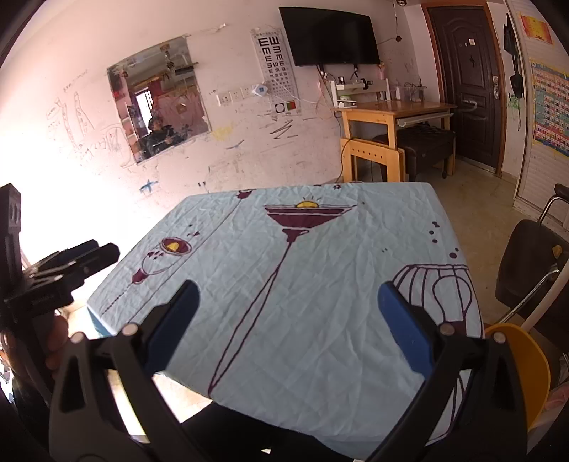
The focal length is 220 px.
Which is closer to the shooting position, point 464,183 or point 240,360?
point 240,360

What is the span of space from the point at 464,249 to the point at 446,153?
982 mm

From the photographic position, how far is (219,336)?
195 mm

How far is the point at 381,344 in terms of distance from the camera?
6.15 inches

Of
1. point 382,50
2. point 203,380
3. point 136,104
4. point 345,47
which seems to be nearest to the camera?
point 203,380

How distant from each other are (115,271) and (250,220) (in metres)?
0.302

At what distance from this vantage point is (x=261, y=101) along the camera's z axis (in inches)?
55.60

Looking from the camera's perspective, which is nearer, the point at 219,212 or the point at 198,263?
the point at 198,263

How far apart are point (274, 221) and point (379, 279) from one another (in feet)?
0.640

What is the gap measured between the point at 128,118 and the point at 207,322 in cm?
151.5

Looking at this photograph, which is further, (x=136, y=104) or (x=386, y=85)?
(x=386, y=85)

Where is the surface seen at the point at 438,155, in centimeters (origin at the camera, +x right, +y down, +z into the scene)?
(125.0, -57.3, 144.5)

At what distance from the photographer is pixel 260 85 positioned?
1.320 meters

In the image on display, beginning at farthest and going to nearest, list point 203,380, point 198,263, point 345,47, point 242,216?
1. point 345,47
2. point 242,216
3. point 198,263
4. point 203,380

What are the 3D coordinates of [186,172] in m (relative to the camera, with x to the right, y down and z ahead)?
(-0.721, -0.367, 1.404)

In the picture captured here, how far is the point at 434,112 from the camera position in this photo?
1374 mm

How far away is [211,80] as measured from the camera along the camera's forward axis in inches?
46.91

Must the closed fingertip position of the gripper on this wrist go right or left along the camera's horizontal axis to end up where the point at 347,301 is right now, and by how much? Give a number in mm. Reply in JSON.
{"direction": "right", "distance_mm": 58}

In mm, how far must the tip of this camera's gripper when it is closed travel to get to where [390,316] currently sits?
62

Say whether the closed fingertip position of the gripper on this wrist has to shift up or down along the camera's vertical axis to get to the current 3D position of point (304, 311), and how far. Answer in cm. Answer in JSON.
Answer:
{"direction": "down", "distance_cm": 5.0}

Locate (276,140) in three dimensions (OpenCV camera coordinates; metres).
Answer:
(-0.086, -0.644, 1.601)

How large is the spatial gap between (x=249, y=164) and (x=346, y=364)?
158.4 cm

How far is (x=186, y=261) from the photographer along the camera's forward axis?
0.316 metres

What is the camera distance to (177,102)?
1.164 m

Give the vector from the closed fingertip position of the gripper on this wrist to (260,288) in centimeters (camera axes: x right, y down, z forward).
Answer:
(-3.2, 3.7, 11.5)

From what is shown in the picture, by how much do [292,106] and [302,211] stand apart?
146.3 centimetres

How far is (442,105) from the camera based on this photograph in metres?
1.499
